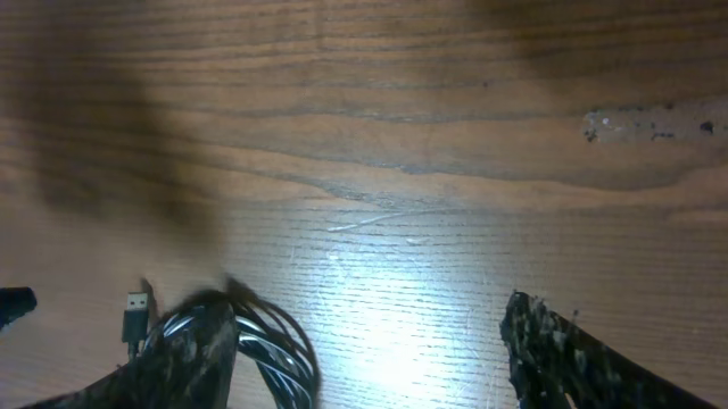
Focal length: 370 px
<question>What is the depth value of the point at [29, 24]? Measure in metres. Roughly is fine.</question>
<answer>0.23 m.</answer>
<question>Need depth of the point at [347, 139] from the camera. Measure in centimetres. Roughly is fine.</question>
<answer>20 cm.</answer>
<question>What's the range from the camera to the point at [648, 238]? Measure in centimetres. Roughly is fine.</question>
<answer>17 cm.</answer>
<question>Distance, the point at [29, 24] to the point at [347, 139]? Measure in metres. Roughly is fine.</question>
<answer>0.22 m.</answer>
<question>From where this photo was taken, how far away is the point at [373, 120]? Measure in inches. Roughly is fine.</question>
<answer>8 in.</answer>
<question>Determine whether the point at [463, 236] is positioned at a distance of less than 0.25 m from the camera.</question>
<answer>Yes.</answer>
